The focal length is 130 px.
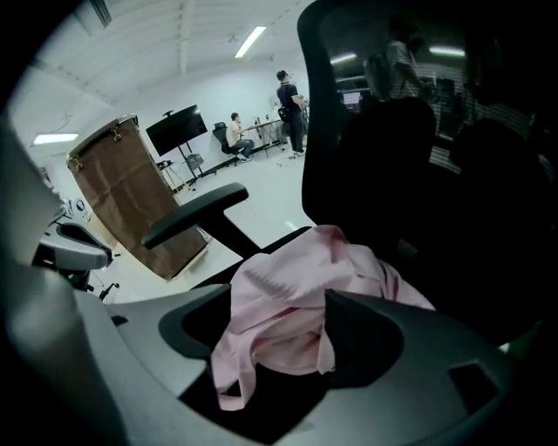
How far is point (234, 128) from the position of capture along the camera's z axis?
252.9cm

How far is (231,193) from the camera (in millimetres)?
237

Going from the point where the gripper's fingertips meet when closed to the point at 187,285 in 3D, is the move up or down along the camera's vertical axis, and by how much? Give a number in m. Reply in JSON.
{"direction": "down", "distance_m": 0.462}

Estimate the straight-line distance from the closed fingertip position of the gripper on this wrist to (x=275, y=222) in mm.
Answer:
1054

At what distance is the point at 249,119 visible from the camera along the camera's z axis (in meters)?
3.11

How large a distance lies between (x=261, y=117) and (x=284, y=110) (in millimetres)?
2006

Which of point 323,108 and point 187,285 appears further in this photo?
point 187,285

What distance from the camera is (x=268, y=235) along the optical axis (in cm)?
106.3

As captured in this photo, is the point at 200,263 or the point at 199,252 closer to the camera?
the point at 199,252

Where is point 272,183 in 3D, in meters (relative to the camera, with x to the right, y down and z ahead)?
(-0.083, -0.523, 1.755)

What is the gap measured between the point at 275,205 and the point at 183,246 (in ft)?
2.98

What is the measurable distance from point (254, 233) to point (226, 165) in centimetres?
306.1

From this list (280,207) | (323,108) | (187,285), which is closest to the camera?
(323,108)

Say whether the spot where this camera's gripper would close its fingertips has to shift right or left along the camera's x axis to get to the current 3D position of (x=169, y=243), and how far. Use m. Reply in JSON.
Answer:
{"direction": "left", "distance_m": 0.661}

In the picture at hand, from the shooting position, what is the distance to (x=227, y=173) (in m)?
2.68

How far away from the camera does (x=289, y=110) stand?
1745 millimetres

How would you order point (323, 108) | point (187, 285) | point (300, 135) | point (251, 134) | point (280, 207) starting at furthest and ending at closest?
point (251, 134), point (300, 135), point (280, 207), point (187, 285), point (323, 108)

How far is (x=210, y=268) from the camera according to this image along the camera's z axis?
94.5cm

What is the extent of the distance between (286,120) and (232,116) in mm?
1544

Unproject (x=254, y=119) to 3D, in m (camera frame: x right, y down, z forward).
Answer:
(-0.630, -2.636, 2.873)

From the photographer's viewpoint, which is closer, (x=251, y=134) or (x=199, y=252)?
(x=199, y=252)

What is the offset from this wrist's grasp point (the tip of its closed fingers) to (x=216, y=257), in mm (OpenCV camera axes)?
(-507, 246, 908)

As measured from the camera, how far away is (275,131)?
354.2 centimetres

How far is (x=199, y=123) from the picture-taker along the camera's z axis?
223.3cm

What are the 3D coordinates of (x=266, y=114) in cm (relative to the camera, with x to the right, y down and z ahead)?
(-36.1, -318.1, 326.1)

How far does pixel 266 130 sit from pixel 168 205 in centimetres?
389.9

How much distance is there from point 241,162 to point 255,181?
1.56 m
